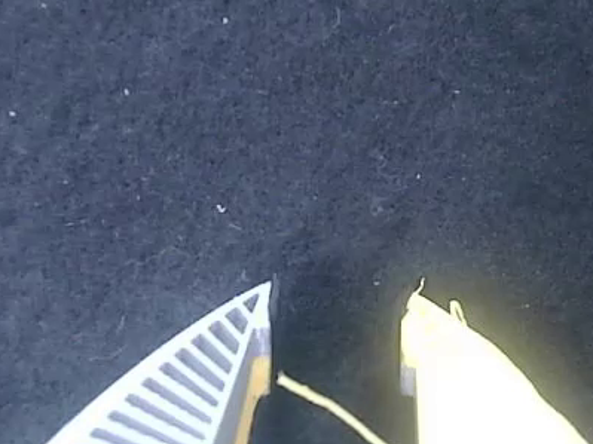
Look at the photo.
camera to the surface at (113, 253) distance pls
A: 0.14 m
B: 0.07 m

A

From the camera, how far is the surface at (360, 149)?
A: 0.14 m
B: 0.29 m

A

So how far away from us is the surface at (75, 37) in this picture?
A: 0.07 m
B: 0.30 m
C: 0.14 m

C

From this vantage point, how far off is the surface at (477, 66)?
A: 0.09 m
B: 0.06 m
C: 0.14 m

C

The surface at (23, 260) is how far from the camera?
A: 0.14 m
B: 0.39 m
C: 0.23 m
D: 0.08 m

A

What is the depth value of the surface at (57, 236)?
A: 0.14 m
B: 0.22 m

A

